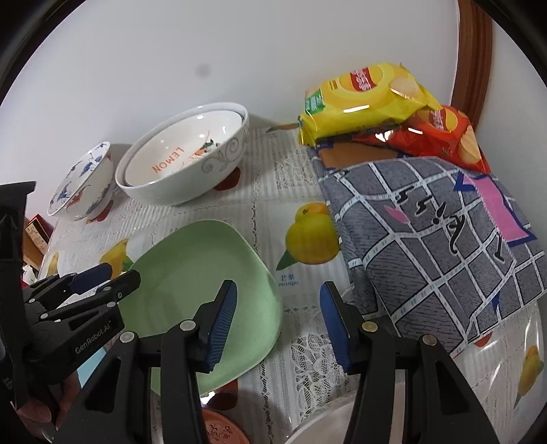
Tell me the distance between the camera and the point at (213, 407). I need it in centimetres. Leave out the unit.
12.2

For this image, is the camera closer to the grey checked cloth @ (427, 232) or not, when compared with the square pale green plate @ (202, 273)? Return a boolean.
True

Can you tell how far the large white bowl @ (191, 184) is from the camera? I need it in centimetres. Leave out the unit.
20.2

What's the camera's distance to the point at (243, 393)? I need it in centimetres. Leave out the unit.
12.8

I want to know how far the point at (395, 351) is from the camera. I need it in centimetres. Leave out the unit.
5.9

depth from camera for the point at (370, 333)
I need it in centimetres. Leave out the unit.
7.1

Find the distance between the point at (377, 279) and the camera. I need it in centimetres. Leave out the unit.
12.3

